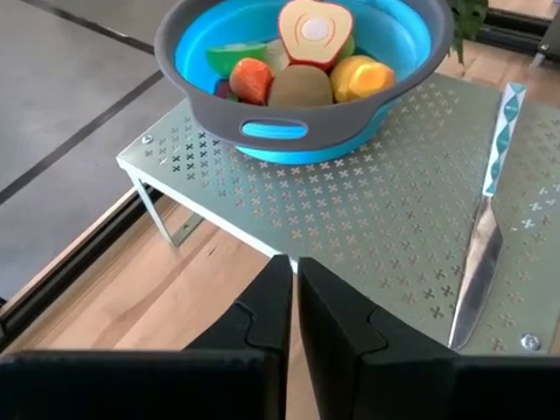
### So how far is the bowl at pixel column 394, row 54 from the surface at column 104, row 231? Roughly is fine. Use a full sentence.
The straight-line distance between the bowl at pixel column 394, row 54 and the surface at column 104, row 231 is 35 centimetres.

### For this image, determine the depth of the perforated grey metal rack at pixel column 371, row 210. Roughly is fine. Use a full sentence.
By my estimate, the perforated grey metal rack at pixel column 371, row 210 is 26 centimetres from the camera.

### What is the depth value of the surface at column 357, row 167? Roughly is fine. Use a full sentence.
The surface at column 357, row 167 is at a depth of 28 centimetres.

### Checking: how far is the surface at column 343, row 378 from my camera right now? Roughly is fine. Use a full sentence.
The camera is separated from the surface at column 343, row 378 by 7 centimetres.

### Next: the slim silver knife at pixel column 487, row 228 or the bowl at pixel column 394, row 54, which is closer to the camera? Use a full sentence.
Comparing the slim silver knife at pixel column 487, row 228 with the bowl at pixel column 394, row 54, the nearer to the camera is the slim silver knife.

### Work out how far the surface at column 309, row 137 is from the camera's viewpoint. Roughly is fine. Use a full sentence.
The image puts the surface at column 309, row 137 at a depth of 19 centimetres.

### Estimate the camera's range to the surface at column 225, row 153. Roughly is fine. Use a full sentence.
Looking through the camera, the surface at column 225, row 153 is about 30 centimetres away.

